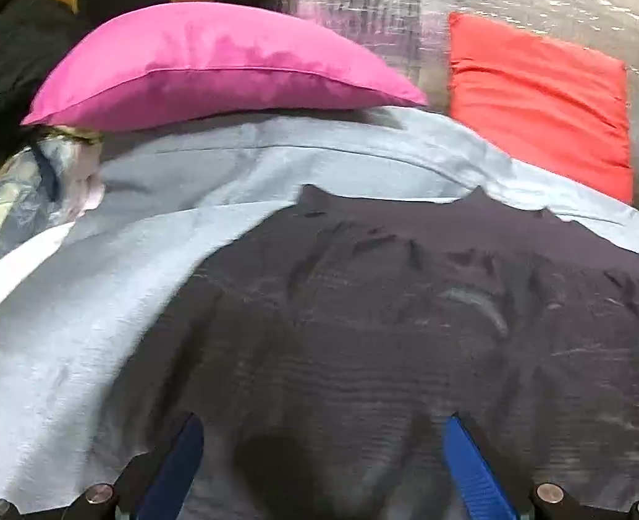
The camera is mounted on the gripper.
Prompt: Depth reading at the red cushion? Answer in a sentence. (Use "null" if it's out of view.)
Response: Seen from the camera, the red cushion lies at a depth of 54 cm.

Prompt: the depth at the spot at (426,238)? Answer in a sentence.
Response: The z-distance from the camera to the spot at (426,238) is 25 cm.

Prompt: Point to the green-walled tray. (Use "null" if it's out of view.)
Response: null

Prompt: Is the pink pillow at (212,72) set back farther from the camera than the spot at (245,454)? (Use "null" if it's out of view.)
Response: yes

Prompt: What is the distance between the camera and the dark grey garment at (447,337)? Answer in a sentence. (Use "null" if it's out of view.)
Response: The camera sees the dark grey garment at (447,337) at a depth of 17 cm.

